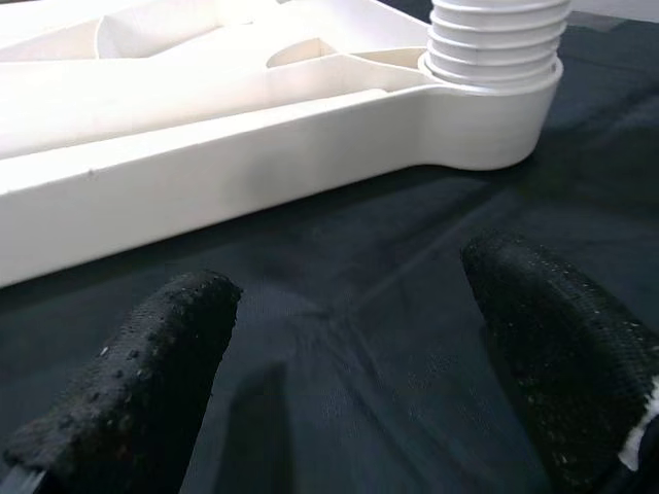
Let me know the depth of the spot at pixel x=232, y=398.
A) 0.117 m B) 0.210 m
Answer:
A
Give me the depth of the spot at pixel x=21, y=274.
A) 0.054 m B) 0.153 m C) 0.257 m D) 0.091 m
Answer:
B
Check if the spot at pixel x=72, y=168 is closer to camera than the spot at pixel x=400, y=68.
A) No B) Yes
Answer:
B
